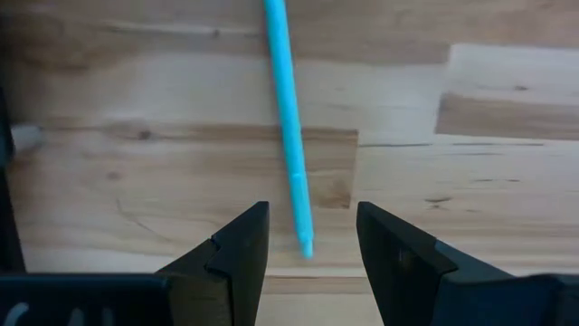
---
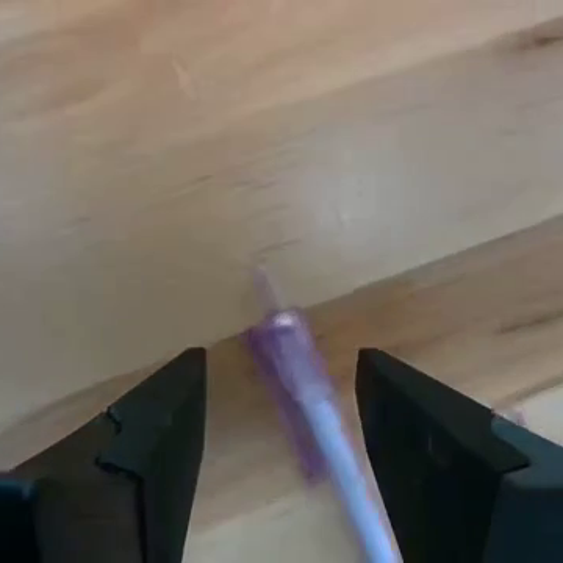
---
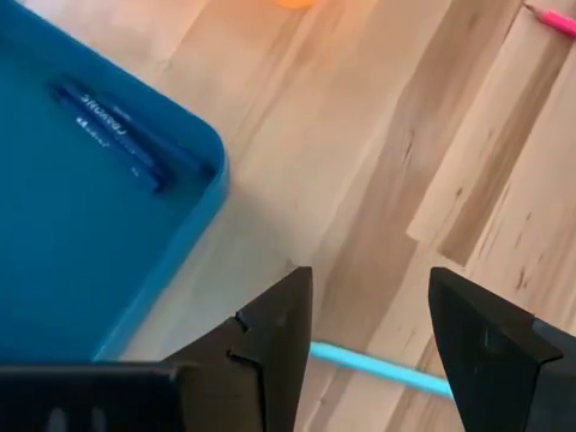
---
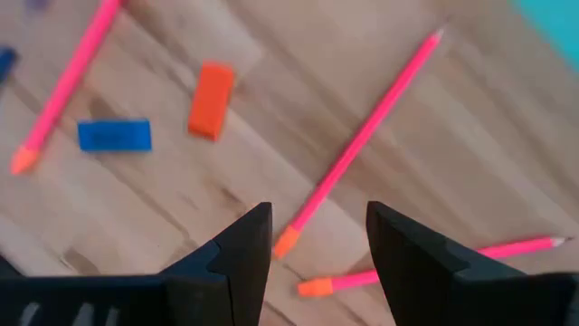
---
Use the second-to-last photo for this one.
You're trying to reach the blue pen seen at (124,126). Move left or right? left
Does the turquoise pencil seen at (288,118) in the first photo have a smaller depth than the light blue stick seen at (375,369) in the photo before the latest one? yes
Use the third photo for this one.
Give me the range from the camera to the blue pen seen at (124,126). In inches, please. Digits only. 9.0
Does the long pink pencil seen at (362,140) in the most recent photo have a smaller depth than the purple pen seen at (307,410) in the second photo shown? no
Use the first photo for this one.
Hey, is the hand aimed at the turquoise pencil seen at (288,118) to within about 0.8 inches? no
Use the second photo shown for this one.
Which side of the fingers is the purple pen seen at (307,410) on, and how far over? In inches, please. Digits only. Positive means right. 0.2
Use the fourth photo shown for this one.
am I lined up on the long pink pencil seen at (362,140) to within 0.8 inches no
